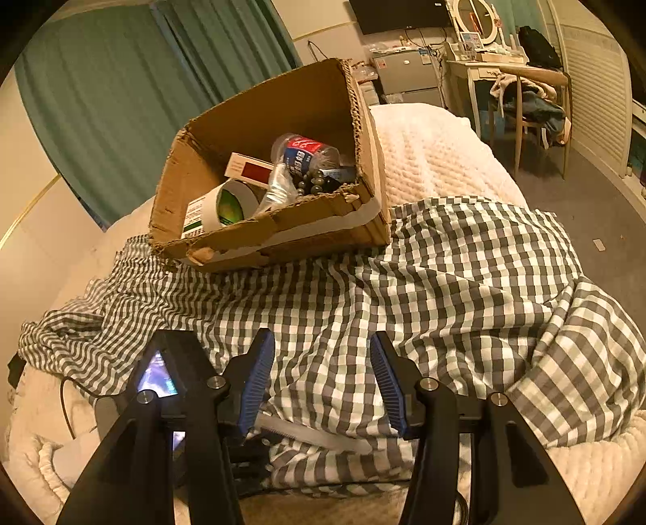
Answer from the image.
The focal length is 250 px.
What margin of depth does the flat red-and-white carton at pixel (x=250, y=170) have over the comb at pixel (x=311, y=436)? Measure in inches.
3.2 inches
Please tell me whether the white quilted bedcover at pixel (x=428, y=154) or the open cardboard box at pixel (x=259, y=230) is farther from the camera.
the white quilted bedcover
which one closer to camera, the point at (x=376, y=326) or the point at (x=161, y=345)?
the point at (x=161, y=345)
Distance of the point at (x=167, y=198) from the lens? Measure in inches.
11.0 inches
How much farther than the point at (x=225, y=248) is the point at (x=112, y=305) from the camera? Measure in inches.
5.3 inches
